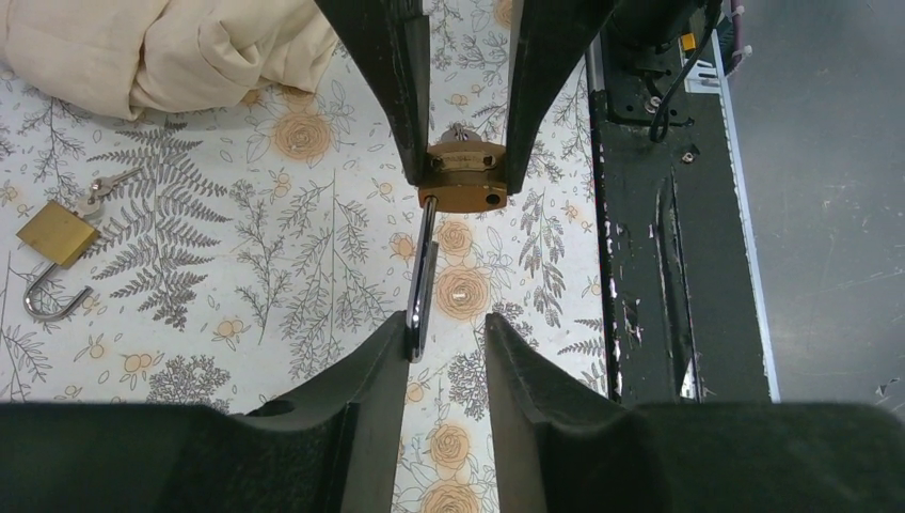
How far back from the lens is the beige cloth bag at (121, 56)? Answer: roughly 299 mm
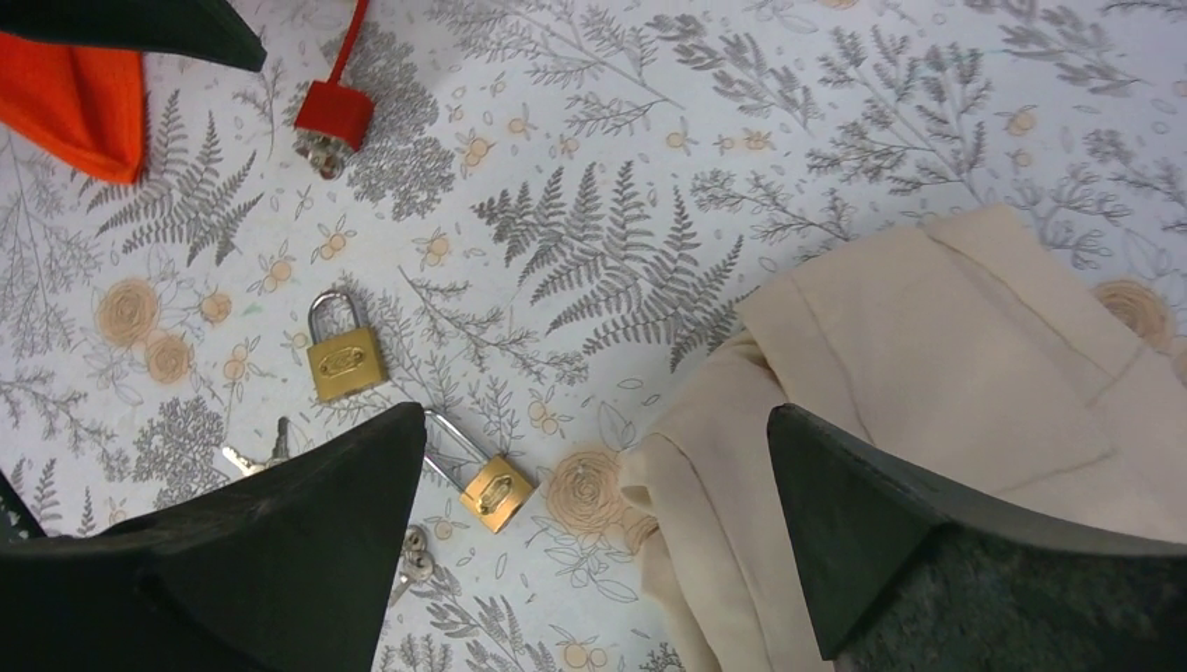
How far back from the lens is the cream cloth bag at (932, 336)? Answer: roughly 244 mm
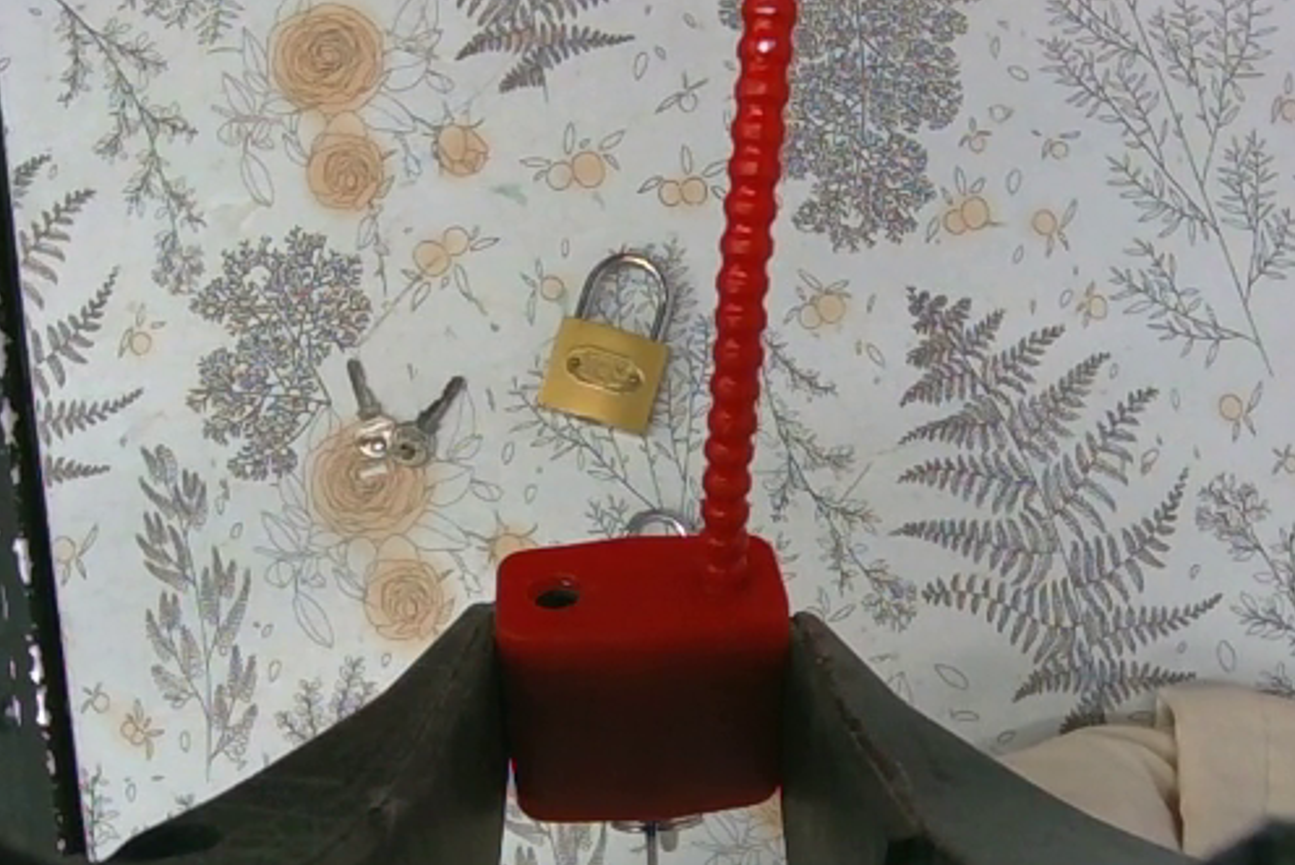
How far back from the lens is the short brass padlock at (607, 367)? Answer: roughly 368 mm
